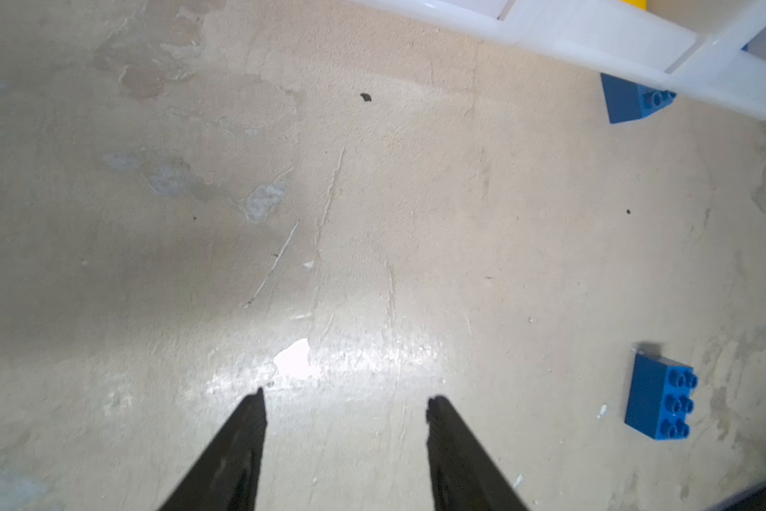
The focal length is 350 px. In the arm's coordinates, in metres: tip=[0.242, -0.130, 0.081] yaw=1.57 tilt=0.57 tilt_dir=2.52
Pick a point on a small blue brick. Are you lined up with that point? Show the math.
Small blue brick: at (663, 380)
Going straight down, the gripper lands at: (293, 337)
Error right in the picture ≈ 0.244 m
Error up in the picture ≈ -0.050 m
Picture right, in the arm's axes = (cos(yaw), sin(yaw)) = (cos(1.57), sin(1.57)) = (0.001, 1.000)
Picture up, in the arm's axes = (-sin(yaw), cos(yaw)) = (-1.000, 0.001)
Move = error right × picture right + error up × picture up = 0.244 × (0.001, 1.000) + (-0.050) × (-1.000, 0.001) = (0.050, 0.244) m
Target = tip + move = (0.242, -0.130) + (0.050, 0.244) = (0.292, 0.114) m
Length of the move = √(0.050² + 0.244²) = 0.249 m
Lined up (within 0.02 m)? 0.249 ≥ 0.02, so no
